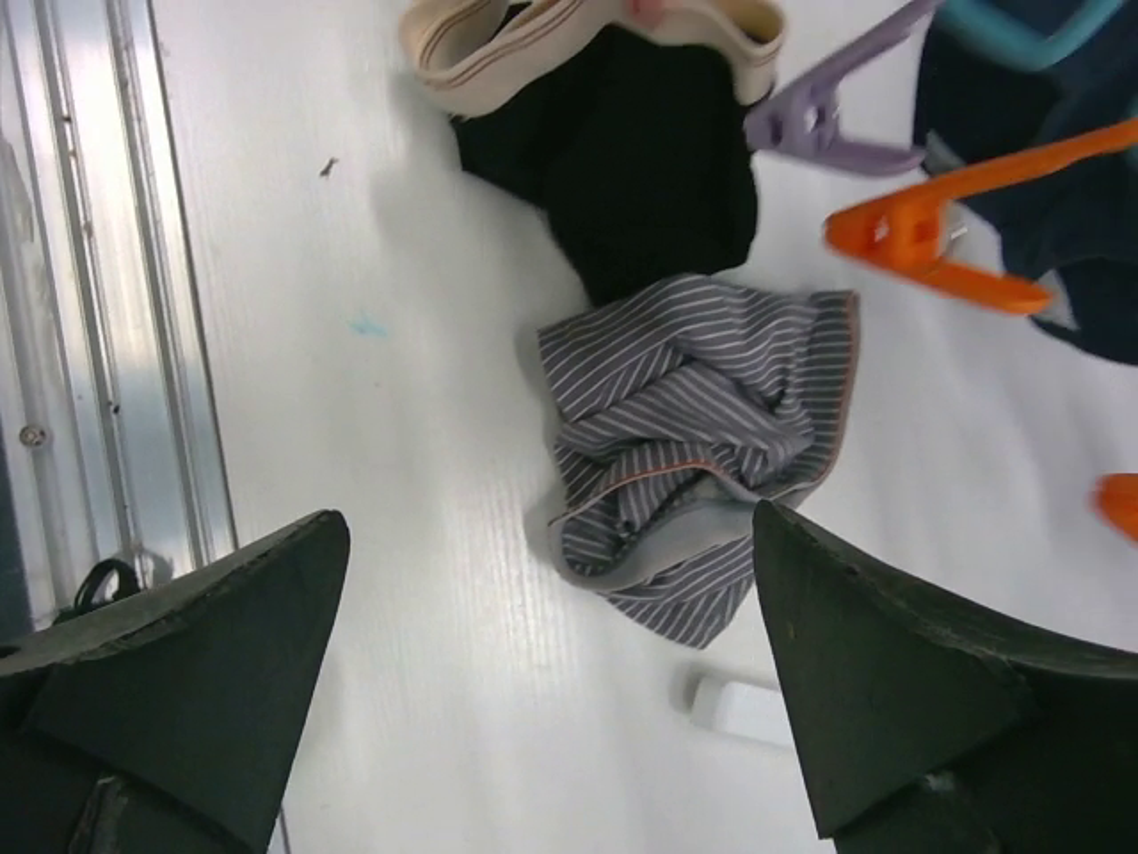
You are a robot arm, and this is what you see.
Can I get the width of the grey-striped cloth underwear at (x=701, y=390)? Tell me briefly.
It's about 154 mm across.
